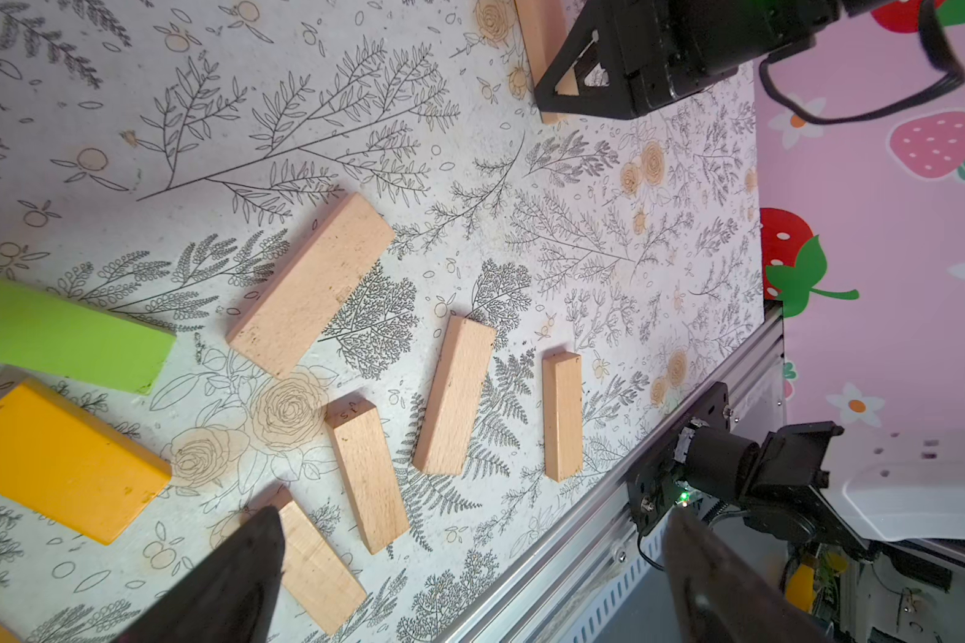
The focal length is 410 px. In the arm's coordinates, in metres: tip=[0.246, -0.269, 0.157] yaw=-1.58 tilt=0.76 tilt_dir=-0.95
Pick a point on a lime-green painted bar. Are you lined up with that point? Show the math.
Lime-green painted bar: pixel (31, 322)
Going straight down, the gripper lands at: (304, 385)
Error right in the picture ≈ -0.093 m
Error up in the picture ≈ 0.039 m
Picture right, in the arm's axes = (cos(yaw), sin(yaw)) = (cos(-1.58), sin(-1.58)) = (-0.009, -1.000)
Picture up, in the arm's axes = (-sin(yaw), cos(yaw)) = (1.000, -0.009)
Move = error right × picture right + error up × picture up = -0.093 × (-0.009, -1.000) + 0.039 × (1.000, -0.009) = (0.040, 0.093) m
Target = tip + move = (0.246, -0.269) + (0.040, 0.093) = (0.286, -0.176) m
Length of the move = √(0.040² + 0.093²) = 0.101 m
Lined up (within 0.02 m)? 0.101 ≥ 0.02, so no
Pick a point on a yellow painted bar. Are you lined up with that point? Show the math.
Yellow painted bar: pixel (49, 461)
Going straight down, the gripper lands at: (304, 385)
Error right in the picture ≈ -0.091 m
Error up in the picture ≈ -0.008 m
Picture right, in the arm's axes = (cos(yaw), sin(yaw)) = (cos(-1.58), sin(-1.58)) = (-0.009, -1.000)
Picture up, in the arm's axes = (-sin(yaw), cos(yaw)) = (1.000, -0.009)
Move = error right × picture right + error up × picture up = -0.091 × (-0.009, -1.000) + (-0.008) × (1.000, -0.009) = (-0.007, 0.091) m
Target = tip + move = (0.246, -0.269) + (-0.007, 0.091) = (0.239, -0.178) m
Length of the move = √((-0.007)² + 0.091²) = 0.091 m
Lined up (within 0.02 m)? 0.091 ≥ 0.02, so no
